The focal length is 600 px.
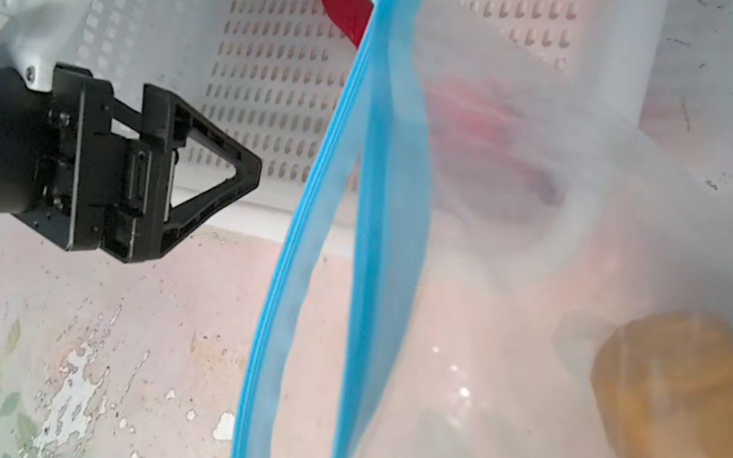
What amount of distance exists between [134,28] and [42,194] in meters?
0.215

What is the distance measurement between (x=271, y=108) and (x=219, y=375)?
0.592 feet

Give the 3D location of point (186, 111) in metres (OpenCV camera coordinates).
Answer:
(-0.075, -0.045, 0.250)

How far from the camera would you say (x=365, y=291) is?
10.9 cm

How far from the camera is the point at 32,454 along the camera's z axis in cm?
46.1

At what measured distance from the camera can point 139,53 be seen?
418mm

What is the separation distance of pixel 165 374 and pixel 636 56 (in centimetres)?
34.4

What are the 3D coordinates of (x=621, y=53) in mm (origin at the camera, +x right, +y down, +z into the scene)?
(105, -67, 266)

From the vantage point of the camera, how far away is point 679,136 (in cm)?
32.7

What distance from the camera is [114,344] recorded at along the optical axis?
450mm

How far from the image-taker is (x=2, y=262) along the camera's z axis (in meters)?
0.525

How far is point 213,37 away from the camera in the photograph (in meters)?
0.464

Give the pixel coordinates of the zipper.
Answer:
(384, 142)

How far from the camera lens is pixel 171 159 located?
24.5 centimetres
